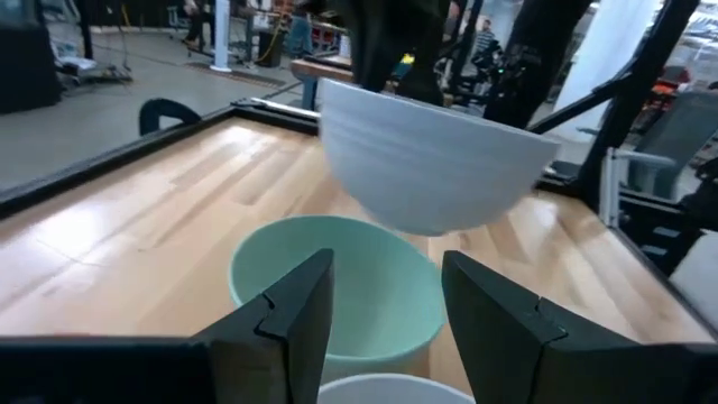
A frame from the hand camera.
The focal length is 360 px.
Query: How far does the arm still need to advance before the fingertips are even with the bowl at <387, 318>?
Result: About 142 mm along the axis.
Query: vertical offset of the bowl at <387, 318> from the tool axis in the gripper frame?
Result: Go 126 mm down.
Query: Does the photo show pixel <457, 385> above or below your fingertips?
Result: In the photo, pixel <457, 385> is below the fingertips.
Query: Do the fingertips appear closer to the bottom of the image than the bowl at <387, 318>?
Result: No.
